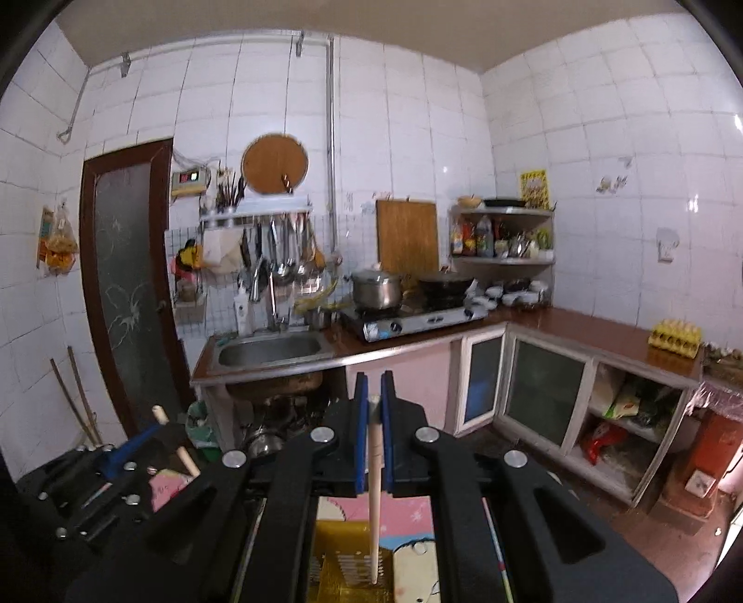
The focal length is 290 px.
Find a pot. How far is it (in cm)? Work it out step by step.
Pixel: (377, 290)
Edge pixels: (353, 289), (401, 289)
Size in the image = 401 − 353 = 48 px
Real size ≈ 22.6 cm
Distance = focal length × real size / size in the image = 290 × 22.6 / 48 = 136.5 cm
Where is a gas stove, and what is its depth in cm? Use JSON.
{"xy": [375, 325], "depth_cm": 120.5}
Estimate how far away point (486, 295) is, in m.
1.90
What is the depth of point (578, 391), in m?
1.02
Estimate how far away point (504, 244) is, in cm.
170.4
